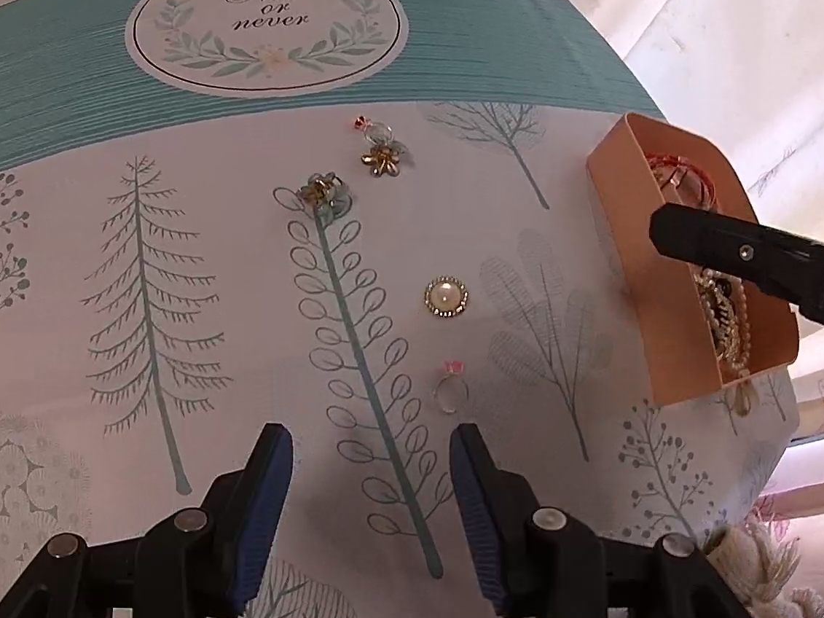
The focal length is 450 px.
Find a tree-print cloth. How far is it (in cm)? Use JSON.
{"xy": [92, 182], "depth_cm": 19.3}
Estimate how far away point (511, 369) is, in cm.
20.4
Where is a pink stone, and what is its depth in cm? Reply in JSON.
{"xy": [451, 385], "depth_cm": 19.6}
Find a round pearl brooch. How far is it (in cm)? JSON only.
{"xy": [446, 297], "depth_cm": 21.0}
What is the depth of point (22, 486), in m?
0.139
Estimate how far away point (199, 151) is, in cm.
21.1
